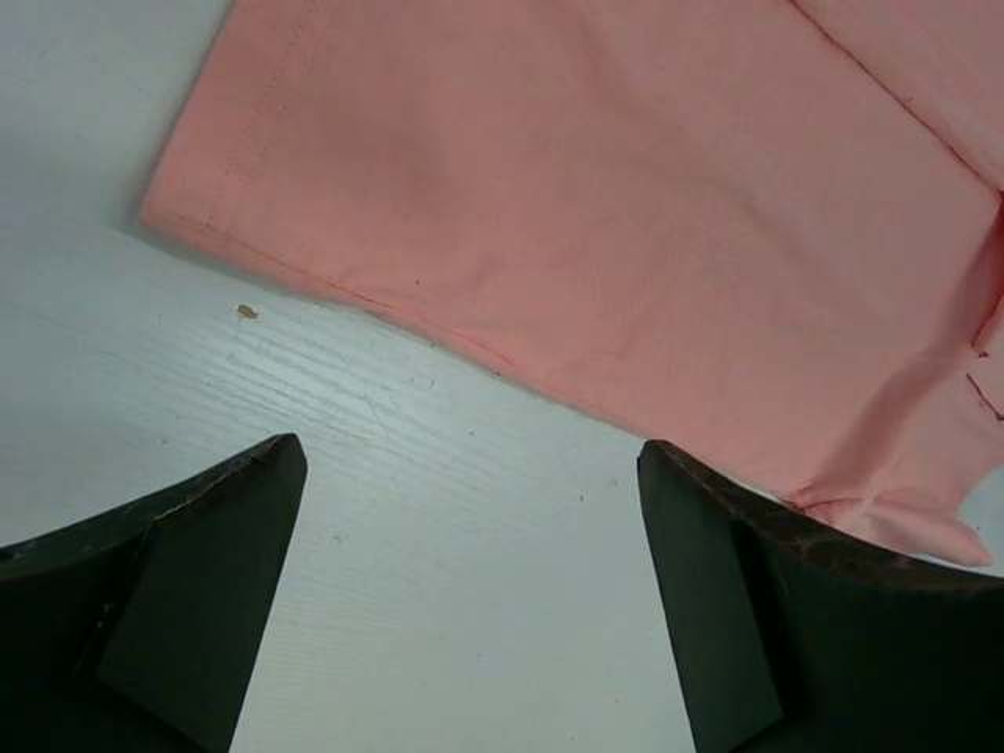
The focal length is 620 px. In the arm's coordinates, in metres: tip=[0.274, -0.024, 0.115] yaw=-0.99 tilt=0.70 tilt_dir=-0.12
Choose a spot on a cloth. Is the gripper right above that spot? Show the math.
Cloth: pixel (664, 210)
Spot straight below the gripper: (350, 341)
Gap right in the image ≈ 0.141 m
Gap up in the image ≈ 0.042 m
Image right, in the arm's axes = (cos(yaw), sin(yaw)) = (cos(-0.99), sin(-0.99)) = (0.549, -0.836)
Image up, in the arm's axes = (-sin(yaw), cos(yaw)) = (0.836, 0.549)
Move = gap right · image right + gap up · image up = 0.141 · (0.549, -0.836) + 0.042 · (0.836, 0.549) = (0.113, -0.095) m
Target = tip + move = (0.274, -0.024) + (0.113, -0.095) = (0.387, -0.119) m
Length of the move = √(0.113² + (-0.095)²) = 0.148 m
Lined up (within 0.02 m)? 0.148 ≥ 0.02, so no
